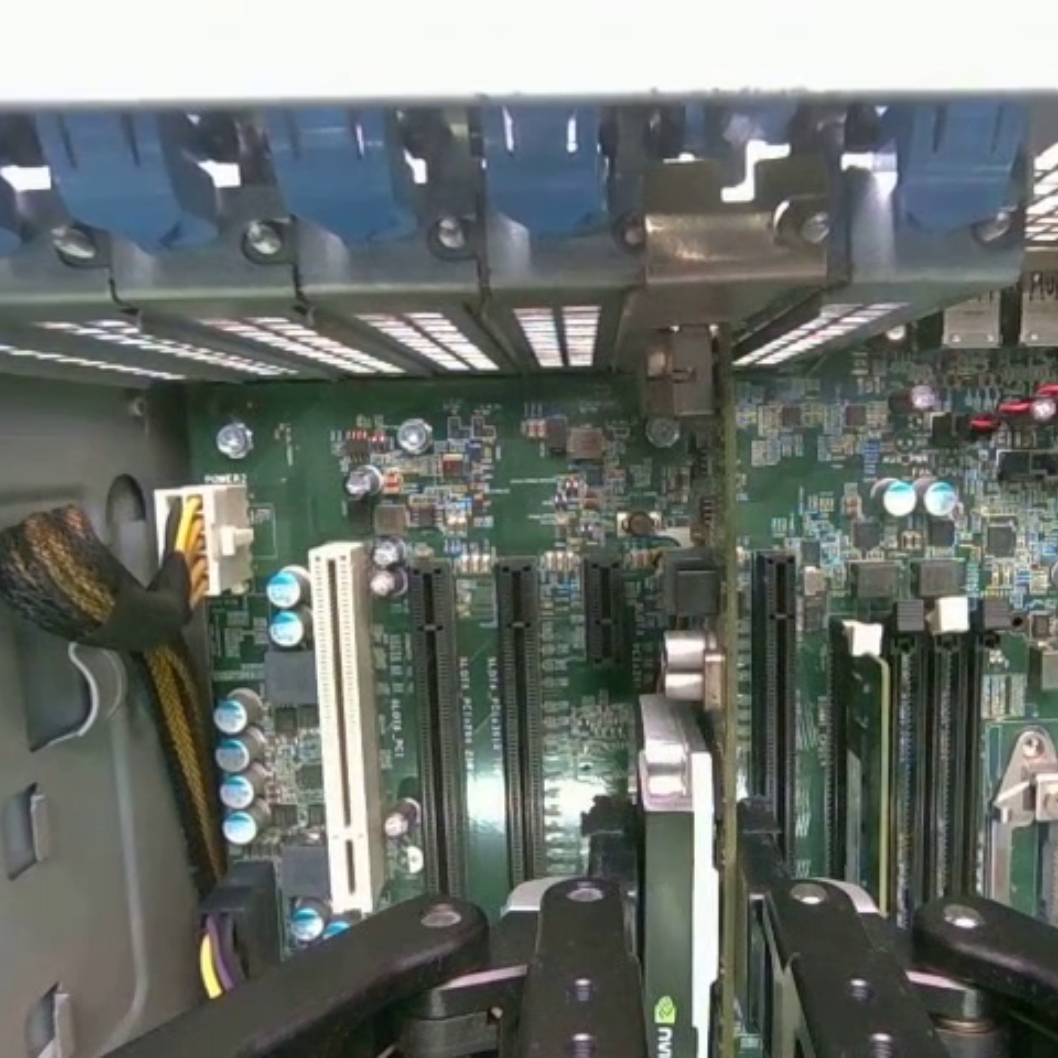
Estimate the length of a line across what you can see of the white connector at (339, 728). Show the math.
Real size ≈ 1.3 cm
Edges: (319, 730), (374, 726)
Apparent size = √((374 - 319)² + (730 - 726)²) = 55 px
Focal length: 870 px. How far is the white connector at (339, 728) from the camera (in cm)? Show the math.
Distance = focal length × real size / apparent size = 870 × 1.3 / 55 = 20.6 cm
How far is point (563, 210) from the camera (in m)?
0.089
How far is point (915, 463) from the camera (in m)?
0.213
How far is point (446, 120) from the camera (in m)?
0.093
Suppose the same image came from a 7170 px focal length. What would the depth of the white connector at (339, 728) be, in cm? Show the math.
Distance = focal length × real size / apparent size = 7170 × 1.3 / 55 = 169.5 cm
